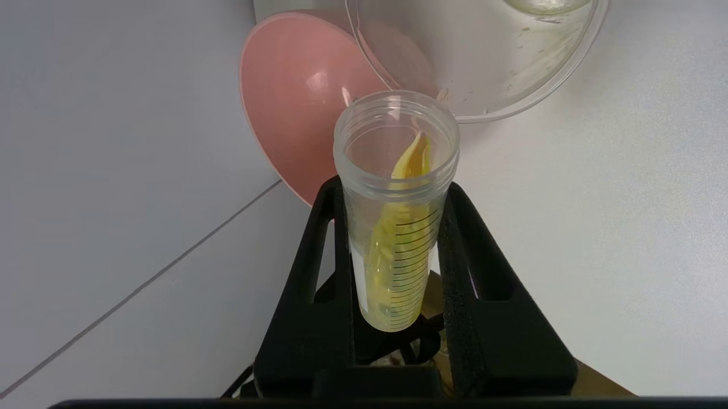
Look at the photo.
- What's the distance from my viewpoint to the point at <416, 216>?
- About 10.8 cm.
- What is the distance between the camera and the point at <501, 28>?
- About 21.0 cm.
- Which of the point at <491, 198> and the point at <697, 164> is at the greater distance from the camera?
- The point at <491, 198>.
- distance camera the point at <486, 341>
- About 6.8 cm.
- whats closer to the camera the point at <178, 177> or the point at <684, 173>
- The point at <684, 173>.
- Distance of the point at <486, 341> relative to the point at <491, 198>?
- About 23.1 cm.
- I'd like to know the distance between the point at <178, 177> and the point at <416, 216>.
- About 28.3 cm.
